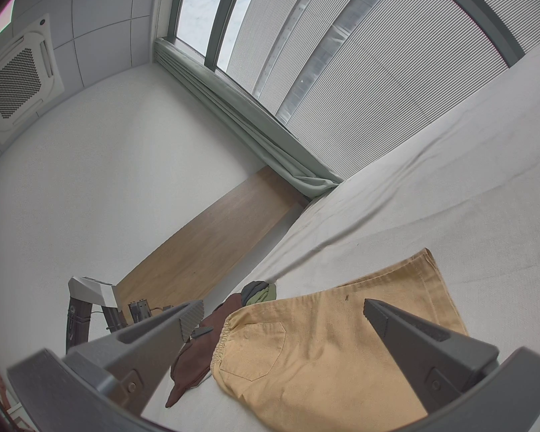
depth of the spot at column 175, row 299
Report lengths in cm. 83.7 cm.
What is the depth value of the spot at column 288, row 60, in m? 0.881 m.
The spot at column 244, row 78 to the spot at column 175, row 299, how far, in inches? 64.5 in.
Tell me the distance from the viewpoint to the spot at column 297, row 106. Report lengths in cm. 104.1 cm.
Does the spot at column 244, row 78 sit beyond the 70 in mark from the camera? No.
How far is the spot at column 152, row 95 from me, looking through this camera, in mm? 1275 mm.
